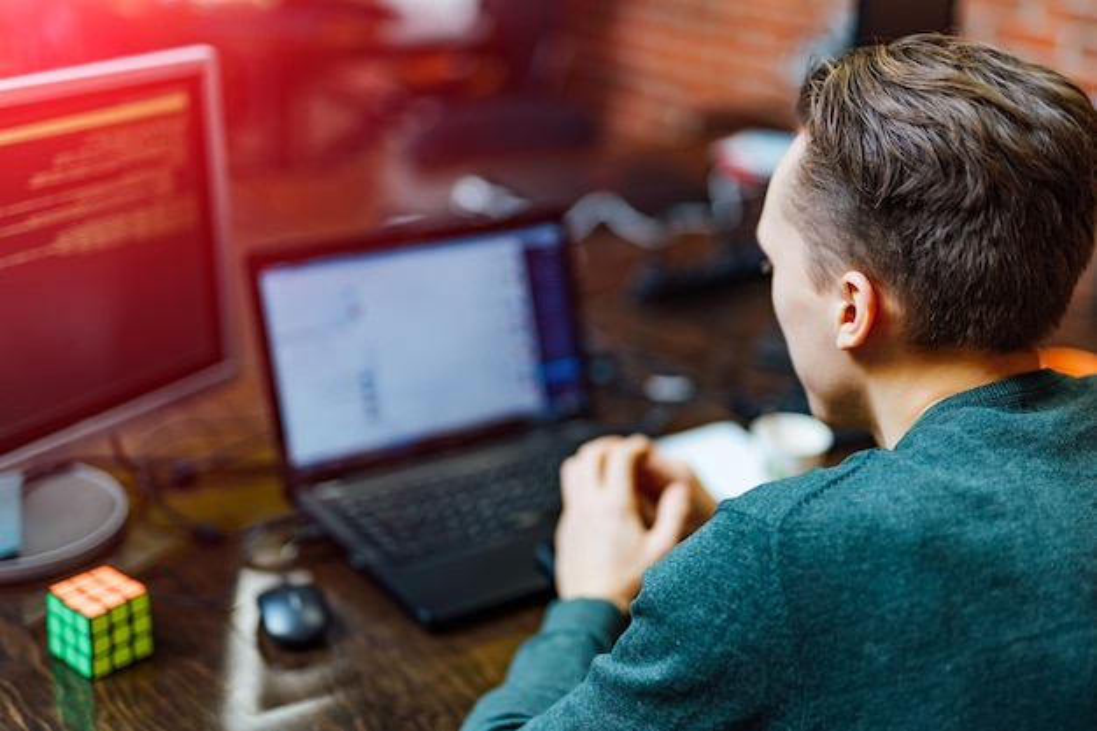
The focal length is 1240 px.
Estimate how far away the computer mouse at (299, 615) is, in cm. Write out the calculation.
Endpoints: (259, 616), (331, 616)
Real size ≈ 6.5 cm
Apparent size = 331 - 259 = 72 px
Distance from the camera = focal length * real size / apparent size = 1240 * 6.5 / 72 = 111.9 cm
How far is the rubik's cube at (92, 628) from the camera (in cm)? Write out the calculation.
Endpoints: (100, 566), (100, 676)
Real size ≈ 9.4 cm
Apparent size = 676 - 566 = 110 px
Distance from the camera = focal length * real size / apparent size = 1240 * 9.4 / 110 = 106.0 cm
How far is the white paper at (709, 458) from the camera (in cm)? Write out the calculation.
Endpoints: (656, 440), (770, 479)
Real size ≈ 14.4 cm
Apparent size = sqrt((770 - 656)^2 + (479 - 440)^2) = 120 px
Distance from the camera = focal length * real size / apparent size = 1240 * 14.4 / 120 = 148.8 cm
